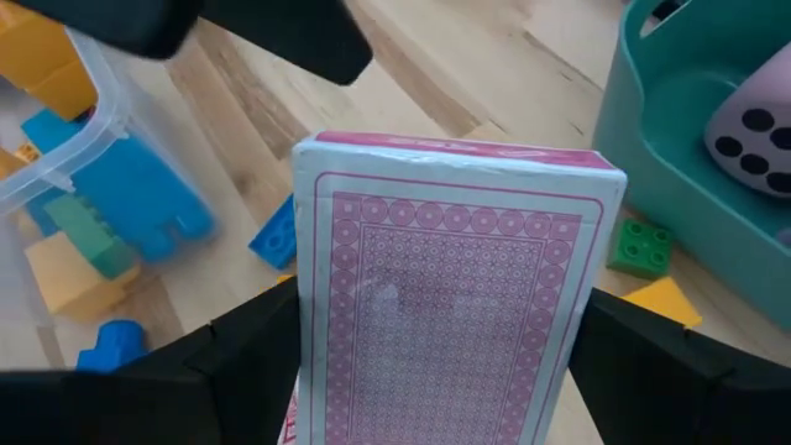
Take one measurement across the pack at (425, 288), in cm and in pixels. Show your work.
Actual size: about 6.3 cm
Edges: (298, 288), (591, 288)
Size in pixels = 591 - 298 = 293 px
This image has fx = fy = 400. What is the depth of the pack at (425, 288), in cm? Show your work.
Depth = focal length * actual size / size in pixels = 400 * 6.3 / 293 = 8.6 cm
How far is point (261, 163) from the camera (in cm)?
35.8
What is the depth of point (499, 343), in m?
0.091
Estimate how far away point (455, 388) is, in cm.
9.6
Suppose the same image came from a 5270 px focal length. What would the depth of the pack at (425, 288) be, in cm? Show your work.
Depth = focal length * actual size / size in pixels = 5270 * 6.3 / 293 = 113.3 cm
